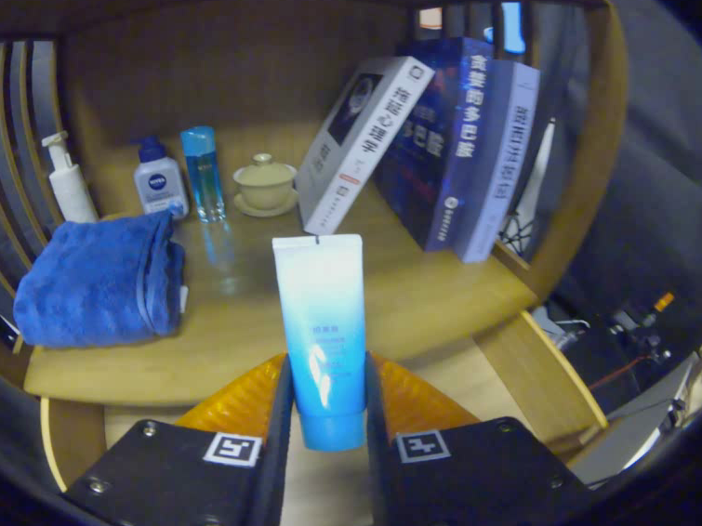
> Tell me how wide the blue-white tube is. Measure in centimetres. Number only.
3.4
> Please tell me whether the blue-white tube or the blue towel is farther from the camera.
blue towel
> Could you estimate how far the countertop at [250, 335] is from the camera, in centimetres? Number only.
24.1
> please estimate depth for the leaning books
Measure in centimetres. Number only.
27.6
